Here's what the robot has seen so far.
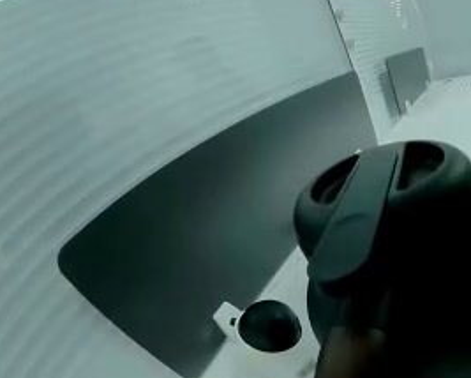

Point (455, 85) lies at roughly 112.3 cm from the camera.
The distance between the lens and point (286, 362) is 22.2 cm.
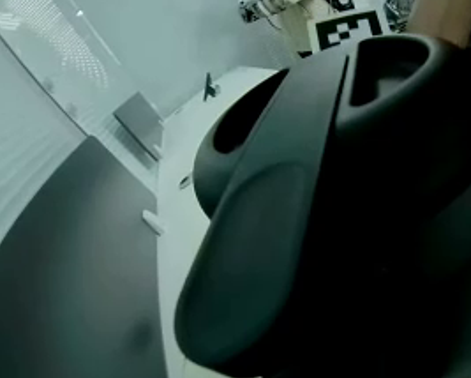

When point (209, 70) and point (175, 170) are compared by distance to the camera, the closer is point (175, 170).
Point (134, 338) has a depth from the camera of 35.2 cm.
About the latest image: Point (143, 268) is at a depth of 51.1 cm.
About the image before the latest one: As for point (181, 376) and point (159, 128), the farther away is point (159, 128).
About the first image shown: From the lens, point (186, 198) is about 39.6 cm away.
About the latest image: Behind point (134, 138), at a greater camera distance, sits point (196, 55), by 79.4 cm.
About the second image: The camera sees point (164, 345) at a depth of 38.3 cm.
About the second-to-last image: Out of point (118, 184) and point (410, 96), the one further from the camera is point (410, 96).
